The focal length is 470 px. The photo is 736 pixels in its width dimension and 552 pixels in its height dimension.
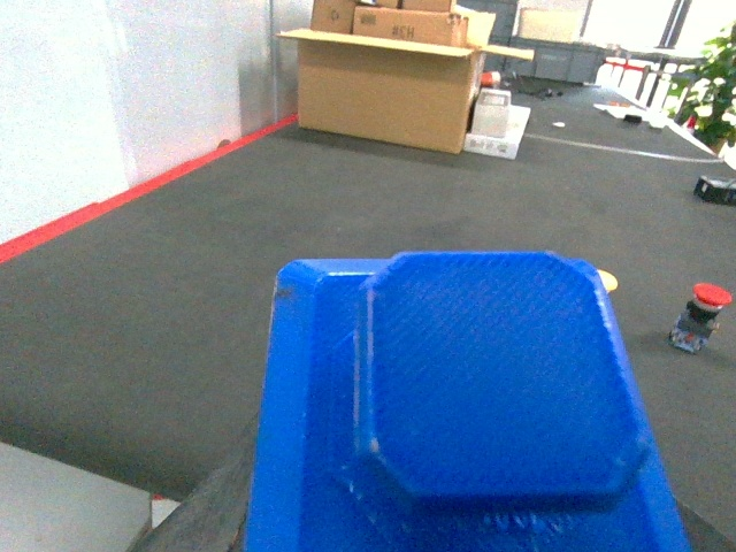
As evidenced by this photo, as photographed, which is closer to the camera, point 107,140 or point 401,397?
point 401,397

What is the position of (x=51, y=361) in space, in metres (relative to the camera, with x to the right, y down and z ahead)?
(-0.339, 0.076, 0.476)

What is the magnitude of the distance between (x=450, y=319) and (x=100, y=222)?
2.708 feet

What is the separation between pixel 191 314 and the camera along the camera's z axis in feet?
1.83

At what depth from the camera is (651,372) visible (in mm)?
530

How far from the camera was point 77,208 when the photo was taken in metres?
0.79

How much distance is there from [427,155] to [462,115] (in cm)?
13.2

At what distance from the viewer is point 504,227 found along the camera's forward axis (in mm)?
858

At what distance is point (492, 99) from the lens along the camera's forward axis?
1.29 metres

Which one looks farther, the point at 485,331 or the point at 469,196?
the point at 469,196

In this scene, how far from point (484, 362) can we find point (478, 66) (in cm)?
130.6

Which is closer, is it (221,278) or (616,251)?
(221,278)

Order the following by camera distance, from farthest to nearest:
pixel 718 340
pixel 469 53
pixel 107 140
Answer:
pixel 469 53 → pixel 107 140 → pixel 718 340

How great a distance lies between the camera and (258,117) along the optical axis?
128.6 centimetres

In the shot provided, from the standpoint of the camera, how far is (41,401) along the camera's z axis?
1.438 ft

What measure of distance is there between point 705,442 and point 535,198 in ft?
2.16

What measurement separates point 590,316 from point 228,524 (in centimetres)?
5.8

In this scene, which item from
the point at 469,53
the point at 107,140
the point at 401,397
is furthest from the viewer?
the point at 469,53

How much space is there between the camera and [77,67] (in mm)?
732

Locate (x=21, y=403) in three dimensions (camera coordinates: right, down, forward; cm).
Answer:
(-33.8, 10.9, 43.6)

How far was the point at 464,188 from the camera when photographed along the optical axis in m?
1.02

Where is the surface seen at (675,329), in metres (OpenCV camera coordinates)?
(0.361, 0.051, 0.564)

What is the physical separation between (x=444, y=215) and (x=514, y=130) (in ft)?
2.08
